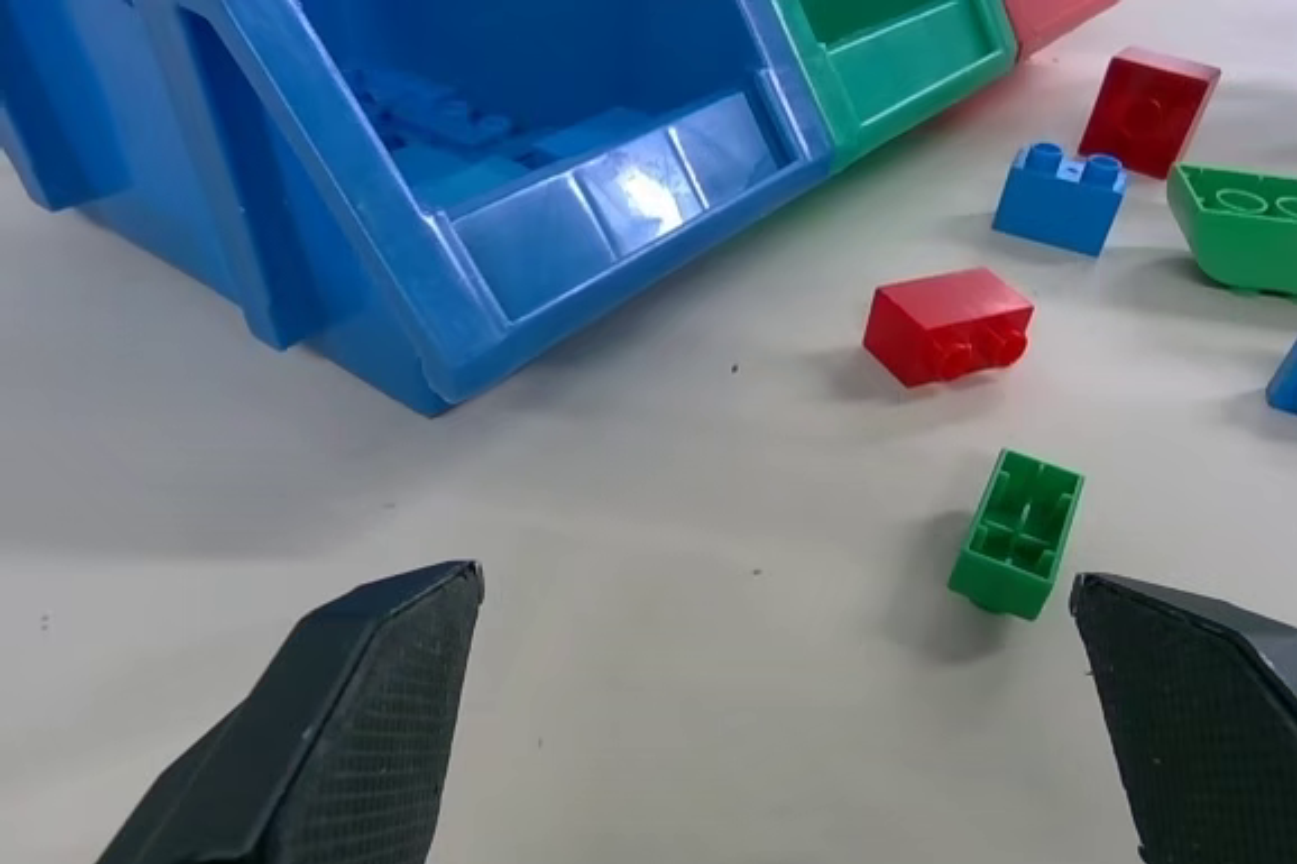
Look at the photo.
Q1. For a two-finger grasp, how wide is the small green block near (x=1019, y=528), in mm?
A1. 17 millimetres

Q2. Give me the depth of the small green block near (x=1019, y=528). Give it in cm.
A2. 15.8 centimetres

